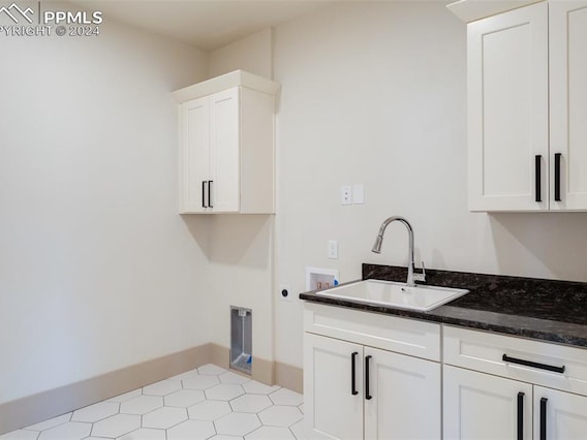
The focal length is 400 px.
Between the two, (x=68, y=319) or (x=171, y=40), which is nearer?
(x=68, y=319)

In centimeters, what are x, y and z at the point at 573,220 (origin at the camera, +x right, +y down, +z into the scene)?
(123, 0, 171)

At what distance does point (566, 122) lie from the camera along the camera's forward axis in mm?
1483

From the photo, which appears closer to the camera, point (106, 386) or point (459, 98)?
point (459, 98)

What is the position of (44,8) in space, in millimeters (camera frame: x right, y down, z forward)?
(-1516, -1290, 2459)

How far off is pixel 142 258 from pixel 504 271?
2371mm

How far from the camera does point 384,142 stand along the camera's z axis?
2.31m

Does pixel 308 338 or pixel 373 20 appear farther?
pixel 373 20

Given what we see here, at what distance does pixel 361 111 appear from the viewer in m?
2.41

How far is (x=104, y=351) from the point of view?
273cm

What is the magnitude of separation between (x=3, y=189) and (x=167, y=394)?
5.40 ft

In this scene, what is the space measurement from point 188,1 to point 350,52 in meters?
1.07

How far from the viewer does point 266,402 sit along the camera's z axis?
8.54 feet

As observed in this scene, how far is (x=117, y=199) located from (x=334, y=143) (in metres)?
1.55

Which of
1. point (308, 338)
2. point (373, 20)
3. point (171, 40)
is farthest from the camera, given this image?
point (171, 40)

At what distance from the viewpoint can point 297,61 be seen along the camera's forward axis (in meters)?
2.75

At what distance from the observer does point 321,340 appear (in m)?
1.92

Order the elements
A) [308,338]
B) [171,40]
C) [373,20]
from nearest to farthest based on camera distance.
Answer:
[308,338] → [373,20] → [171,40]

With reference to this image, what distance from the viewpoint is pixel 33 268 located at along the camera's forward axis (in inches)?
95.2

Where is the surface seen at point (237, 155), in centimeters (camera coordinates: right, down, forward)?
(-38, -43, 266)

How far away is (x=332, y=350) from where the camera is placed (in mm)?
1875

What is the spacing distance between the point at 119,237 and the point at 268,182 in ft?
3.64

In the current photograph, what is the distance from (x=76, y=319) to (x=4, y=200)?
0.85 m
